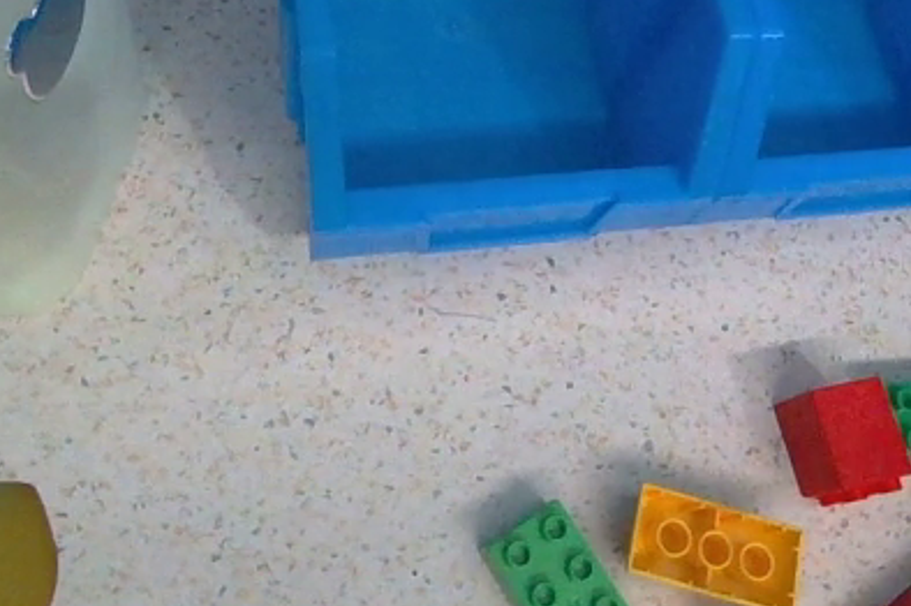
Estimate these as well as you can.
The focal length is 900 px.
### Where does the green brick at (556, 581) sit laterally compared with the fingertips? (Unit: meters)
right by 0.022 m

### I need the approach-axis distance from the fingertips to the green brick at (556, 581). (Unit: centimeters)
roughly 15.2 cm

